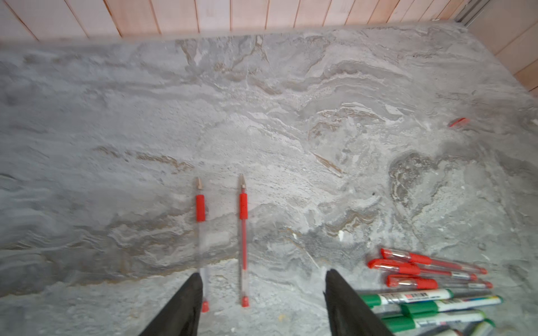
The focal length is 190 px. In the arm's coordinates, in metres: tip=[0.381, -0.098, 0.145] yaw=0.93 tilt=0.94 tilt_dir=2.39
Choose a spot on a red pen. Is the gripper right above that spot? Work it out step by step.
Red pen: at (389, 265)
Going straight down, the gripper lands at: (247, 275)
Error right in the image ≈ 0.171 m
Error up in the image ≈ 0.009 m
Image right, in the arm's axes = (cos(yaw), sin(yaw)) = (cos(0.93), sin(0.93)) = (0.598, 0.802)
Image up, in the arm's axes = (-sin(yaw), cos(yaw)) = (-0.802, 0.598)
Move = error right × image right + error up × image up = 0.171 × (0.598, 0.802) + 0.009 × (-0.802, 0.598) = (0.095, 0.143) m
Goal = tip + move = (0.381, -0.098) + (0.095, 0.143) = (0.476, 0.045) m
Distance to move = √(0.095² + 0.143²) = 0.172 m
Lined up (within 0.02 m)? 0.172 ≥ 0.02, so no
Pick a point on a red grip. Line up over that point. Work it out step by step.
Red grip: at (200, 203)
Going straight down, the gripper lands at: (247, 275)
Error right in the image ≈ -0.058 m
Error up in the image ≈ 0.071 m
Image right, in the arm's axes = (cos(yaw), sin(yaw)) = (cos(0.93), sin(0.93)) = (0.598, 0.802)
Image up, in the arm's axes = (-sin(yaw), cos(yaw)) = (-0.802, 0.598)
Move = error right × image right + error up × image up = -0.058 × (0.598, 0.802) + 0.071 × (-0.802, 0.598) = (-0.092, -0.004) m
Goal = tip + move = (0.381, -0.098) + (-0.092, -0.004) = (0.289, -0.102) m
Distance to move = √((-0.092)² + (-0.004)²) = 0.092 m
Lined up before the move (within 0.02 m)? 0.092 ≥ 0.02, so no
